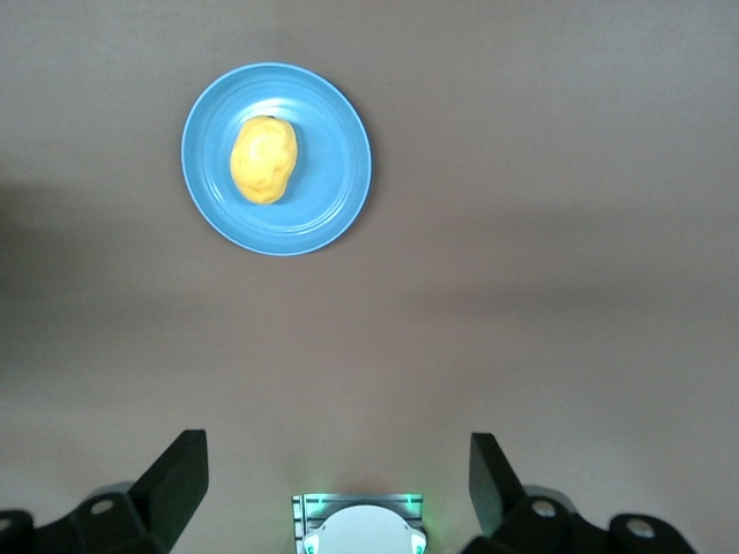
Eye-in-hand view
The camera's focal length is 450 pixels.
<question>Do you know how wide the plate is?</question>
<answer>20 centimeters.</answer>
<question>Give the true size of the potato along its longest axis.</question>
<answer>9 centimeters.</answer>
